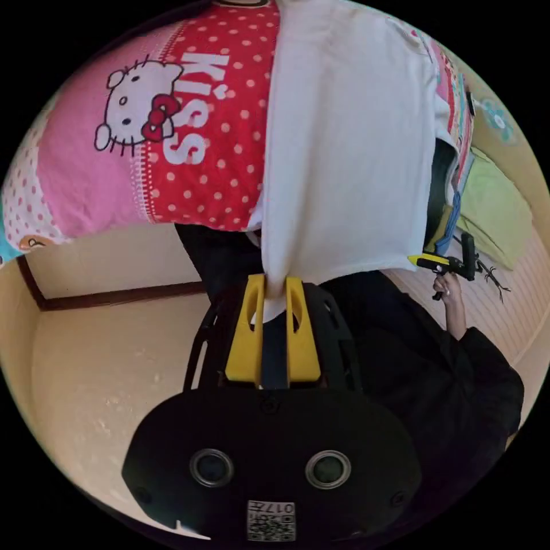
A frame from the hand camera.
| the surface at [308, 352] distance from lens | 7.2 centimeters. |
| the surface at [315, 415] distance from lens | 4.4 centimeters. |
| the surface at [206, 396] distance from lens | 4.7 centimeters. |
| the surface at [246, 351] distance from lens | 7.1 centimeters. |
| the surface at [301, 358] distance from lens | 7.0 centimeters. |
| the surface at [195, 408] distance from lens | 4.2 centimeters. |
